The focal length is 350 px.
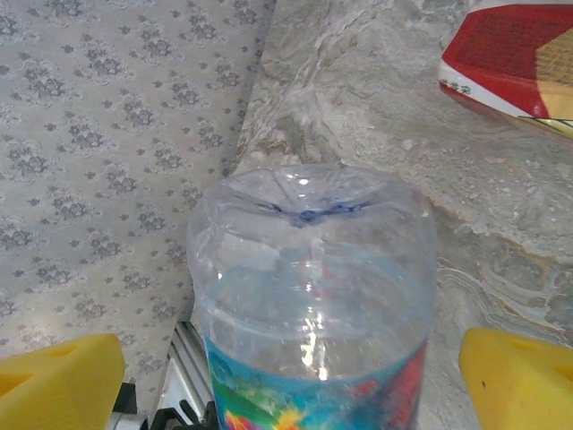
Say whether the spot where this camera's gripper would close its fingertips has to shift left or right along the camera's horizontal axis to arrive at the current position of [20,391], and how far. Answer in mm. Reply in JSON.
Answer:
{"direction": "left", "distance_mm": 49}

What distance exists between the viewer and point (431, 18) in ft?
1.061

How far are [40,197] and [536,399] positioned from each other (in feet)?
2.053

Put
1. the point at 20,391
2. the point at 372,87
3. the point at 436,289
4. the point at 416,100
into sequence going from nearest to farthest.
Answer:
the point at 20,391
the point at 436,289
the point at 416,100
the point at 372,87

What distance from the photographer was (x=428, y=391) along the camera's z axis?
0.266m

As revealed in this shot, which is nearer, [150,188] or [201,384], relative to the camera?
[201,384]

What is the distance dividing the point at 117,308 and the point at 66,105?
1.154 feet

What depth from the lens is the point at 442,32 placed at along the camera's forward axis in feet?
1.023

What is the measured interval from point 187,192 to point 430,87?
0.464 m

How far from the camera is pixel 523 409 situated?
0.070 m

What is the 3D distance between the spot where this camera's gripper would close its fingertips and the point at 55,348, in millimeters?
57

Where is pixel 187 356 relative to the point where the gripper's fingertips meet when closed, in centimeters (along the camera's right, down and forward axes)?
(-18.3, 22.2, 54.0)

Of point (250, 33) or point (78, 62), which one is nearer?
point (78, 62)

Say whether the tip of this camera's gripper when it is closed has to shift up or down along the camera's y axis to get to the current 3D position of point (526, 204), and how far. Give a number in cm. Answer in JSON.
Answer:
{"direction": "up", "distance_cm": 4.3}

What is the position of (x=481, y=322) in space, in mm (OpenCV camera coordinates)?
(136, 75, 244)

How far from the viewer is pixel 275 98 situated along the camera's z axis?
536 millimetres

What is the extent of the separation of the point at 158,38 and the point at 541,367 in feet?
2.093

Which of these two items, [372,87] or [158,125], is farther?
[158,125]

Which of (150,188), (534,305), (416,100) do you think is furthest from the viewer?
(150,188)

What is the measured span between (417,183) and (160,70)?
46.9cm

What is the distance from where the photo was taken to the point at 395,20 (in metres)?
0.361

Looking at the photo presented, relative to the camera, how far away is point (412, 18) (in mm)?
342

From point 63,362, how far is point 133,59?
58.3cm

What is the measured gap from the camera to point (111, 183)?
22.58 inches

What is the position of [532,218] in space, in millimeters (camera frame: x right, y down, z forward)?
(162, 2, 230)

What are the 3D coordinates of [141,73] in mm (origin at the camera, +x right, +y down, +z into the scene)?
(-235, -229, 558)

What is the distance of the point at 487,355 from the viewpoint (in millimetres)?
82
